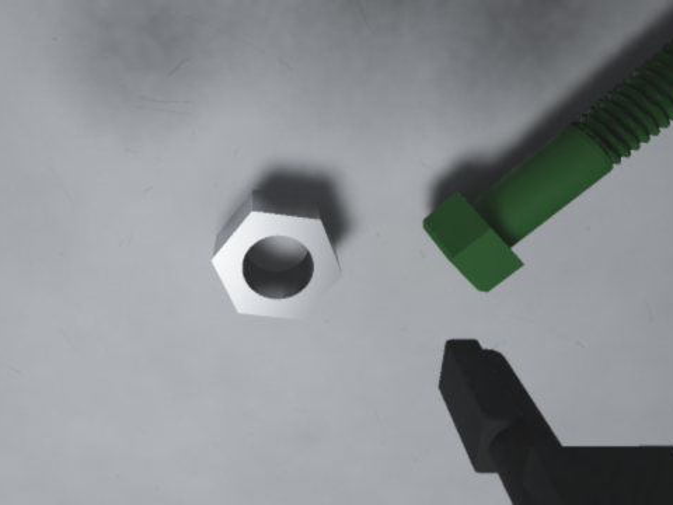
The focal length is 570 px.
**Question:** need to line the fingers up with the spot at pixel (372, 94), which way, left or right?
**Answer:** right

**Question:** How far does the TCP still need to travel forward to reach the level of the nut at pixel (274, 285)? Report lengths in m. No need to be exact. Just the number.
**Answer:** 0.08

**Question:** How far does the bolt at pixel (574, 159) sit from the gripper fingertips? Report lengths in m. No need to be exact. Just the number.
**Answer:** 0.13

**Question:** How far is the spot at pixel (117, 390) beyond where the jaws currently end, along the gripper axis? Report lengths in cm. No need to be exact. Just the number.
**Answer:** 9

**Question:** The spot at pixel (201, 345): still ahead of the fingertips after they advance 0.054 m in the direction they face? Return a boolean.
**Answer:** True

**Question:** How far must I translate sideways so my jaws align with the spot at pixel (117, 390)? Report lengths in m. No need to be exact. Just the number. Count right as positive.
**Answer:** -0.05

